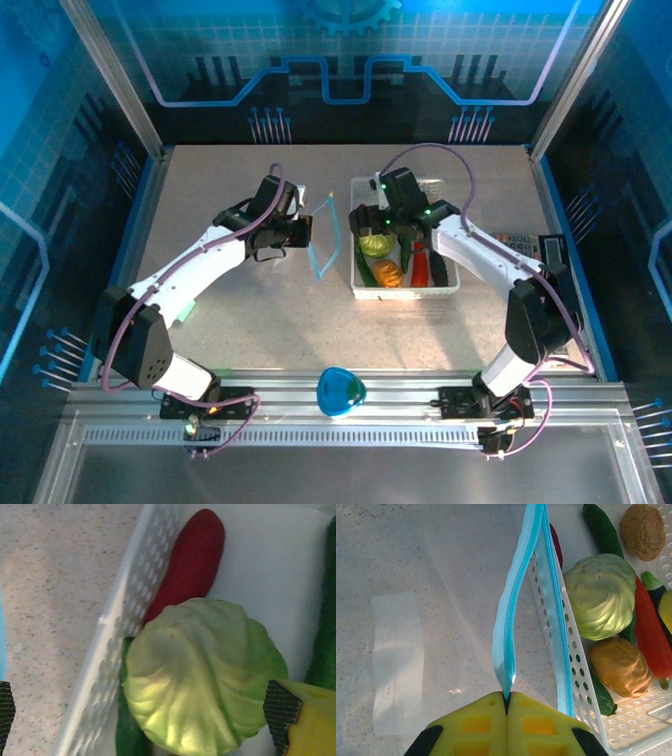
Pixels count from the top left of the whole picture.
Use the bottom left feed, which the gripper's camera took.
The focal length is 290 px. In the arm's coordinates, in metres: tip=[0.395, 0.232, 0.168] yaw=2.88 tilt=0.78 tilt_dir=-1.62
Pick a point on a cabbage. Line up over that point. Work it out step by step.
Cabbage: pixel (199, 678)
Where the gripper would land: (162, 689)
Error right in the picture: about 0.019 m
Error up in the picture: about 0.005 m
Picture right, in the arm's axes = (cos(yaw), sin(yaw)) = (cos(2.88), sin(2.88)) = (-0.966, 0.259)
Picture up, in the arm's axes = (-sin(yaw), cos(yaw)) = (-0.259, -0.966)
Move = error right * picture right + error up * picture up = 0.019 * (-0.966, 0.259) + 0.005 * (-0.259, -0.966) = (-0.020, 0.000) m
Goal = tip + move = (0.395, 0.232) + (-0.020, 0.000) = (0.375, 0.232) m
Distance to move = sqrt((-0.020)^2 + 0.000^2) = 0.02000 m
Lined up before moving (within 0.02 m)? 0.02000 >= 0.02, so no
